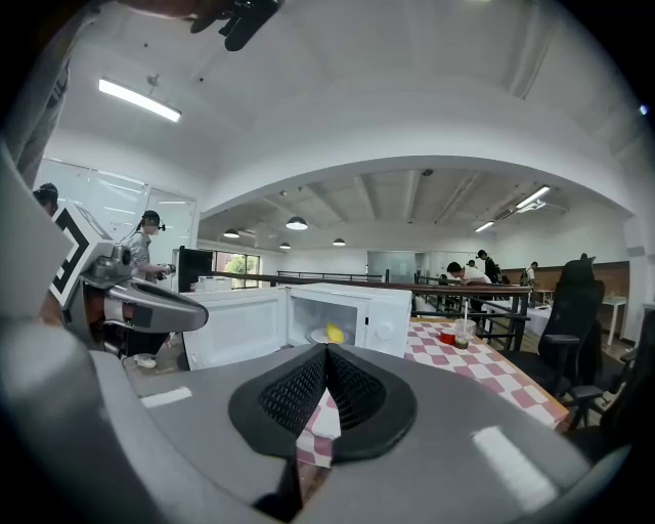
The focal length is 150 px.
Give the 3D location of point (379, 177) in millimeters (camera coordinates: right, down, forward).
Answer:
(1303, -2247, 3587)

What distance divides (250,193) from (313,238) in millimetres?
3713

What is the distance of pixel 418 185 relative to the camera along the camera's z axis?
3.59m

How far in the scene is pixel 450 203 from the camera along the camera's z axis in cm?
374.0

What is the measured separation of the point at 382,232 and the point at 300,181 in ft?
13.93

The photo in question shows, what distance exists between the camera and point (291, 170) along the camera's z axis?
1699mm

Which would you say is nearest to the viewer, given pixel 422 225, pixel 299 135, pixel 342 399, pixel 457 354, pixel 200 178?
pixel 342 399

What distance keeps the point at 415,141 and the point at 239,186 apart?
2427 millimetres

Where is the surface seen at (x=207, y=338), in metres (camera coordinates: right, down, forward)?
(-0.328, 0.200, 0.332)

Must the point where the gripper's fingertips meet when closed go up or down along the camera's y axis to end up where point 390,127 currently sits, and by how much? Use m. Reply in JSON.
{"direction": "up", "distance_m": 1.521}

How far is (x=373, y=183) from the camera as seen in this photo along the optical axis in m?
3.85

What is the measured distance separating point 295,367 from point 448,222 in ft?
21.07

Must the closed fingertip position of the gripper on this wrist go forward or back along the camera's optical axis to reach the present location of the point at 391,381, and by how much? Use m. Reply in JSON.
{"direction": "back", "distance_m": 0.047}

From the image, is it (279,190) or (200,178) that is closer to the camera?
(279,190)

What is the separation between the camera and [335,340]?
526mm

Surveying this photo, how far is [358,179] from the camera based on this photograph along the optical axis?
364.3cm

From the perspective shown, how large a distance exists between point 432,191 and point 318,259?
4.25 metres

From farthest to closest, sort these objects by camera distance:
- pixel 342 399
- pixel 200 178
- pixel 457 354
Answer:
pixel 200 178 > pixel 457 354 > pixel 342 399

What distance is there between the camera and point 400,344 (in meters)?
0.33

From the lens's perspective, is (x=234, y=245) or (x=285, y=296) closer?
(x=285, y=296)

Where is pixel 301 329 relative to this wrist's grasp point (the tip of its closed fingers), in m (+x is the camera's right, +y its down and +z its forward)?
(-0.108, 0.219, 0.514)

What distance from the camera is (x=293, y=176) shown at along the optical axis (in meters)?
1.68

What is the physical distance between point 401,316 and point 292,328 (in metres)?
0.42

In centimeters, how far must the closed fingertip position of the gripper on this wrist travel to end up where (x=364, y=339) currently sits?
35.3

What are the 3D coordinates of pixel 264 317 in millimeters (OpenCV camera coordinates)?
(-224, 186, 503)

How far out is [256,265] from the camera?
5568mm
